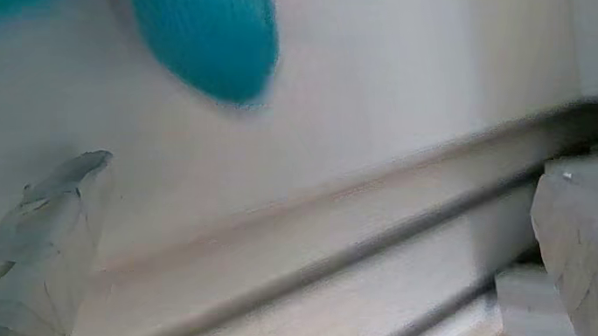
The camera sees the spot at column 358, row 163 at a depth of 21.4 centimetres.
The camera sees the spot at column 335, row 55 at a depth of 20.8 centimetres.
The camera sees the spot at column 413, row 40 at a depth of 23.2 centimetres.
The camera sees the spot at column 329, row 44 at a depth of 20.6 centimetres.
The camera sees the spot at column 356, row 115 at a depth of 21.4 centimetres.
The camera sees the spot at column 489, row 97 at a depth of 26.1 centimetres.
The spot at column 171, row 333 appears at a camera distance of 16.9 centimetres.
